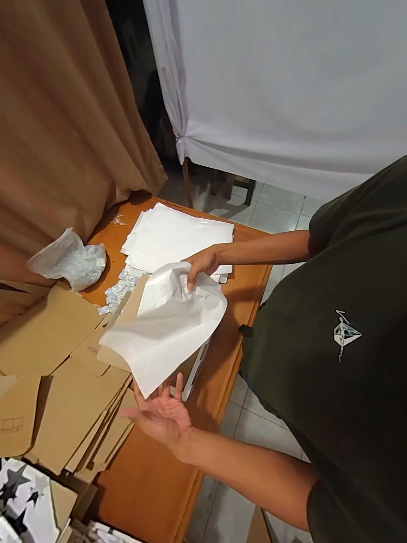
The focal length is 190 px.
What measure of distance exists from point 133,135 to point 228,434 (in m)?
1.711

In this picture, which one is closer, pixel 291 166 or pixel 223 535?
pixel 291 166

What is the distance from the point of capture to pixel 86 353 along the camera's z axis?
2.195 ft

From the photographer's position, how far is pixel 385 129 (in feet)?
2.274

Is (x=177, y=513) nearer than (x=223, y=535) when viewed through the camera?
Yes

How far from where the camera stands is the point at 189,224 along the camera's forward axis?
824mm

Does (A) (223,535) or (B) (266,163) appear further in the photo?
(A) (223,535)

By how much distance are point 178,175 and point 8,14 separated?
4.624 feet

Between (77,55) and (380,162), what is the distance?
110.7cm

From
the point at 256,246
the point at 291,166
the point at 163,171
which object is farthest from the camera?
the point at 163,171

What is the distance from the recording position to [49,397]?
57.3cm

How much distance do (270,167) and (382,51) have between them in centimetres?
44.1

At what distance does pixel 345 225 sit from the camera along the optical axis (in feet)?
0.872

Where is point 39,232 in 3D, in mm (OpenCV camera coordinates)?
(-548, -130, 642)

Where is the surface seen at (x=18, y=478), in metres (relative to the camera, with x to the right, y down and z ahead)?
(-0.451, 0.506, 0.467)

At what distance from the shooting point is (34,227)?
2.026 feet

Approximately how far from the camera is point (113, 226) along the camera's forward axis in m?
0.888

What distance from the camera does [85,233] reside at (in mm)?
825

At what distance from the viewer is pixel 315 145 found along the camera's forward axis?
76.3 cm

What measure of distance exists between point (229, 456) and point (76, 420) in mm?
486

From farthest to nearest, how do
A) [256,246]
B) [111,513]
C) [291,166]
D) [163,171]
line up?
[163,171] → [291,166] → [111,513] → [256,246]

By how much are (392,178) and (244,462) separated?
0.464 meters

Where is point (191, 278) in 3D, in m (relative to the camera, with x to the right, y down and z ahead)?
(-0.028, 0.016, 0.427)
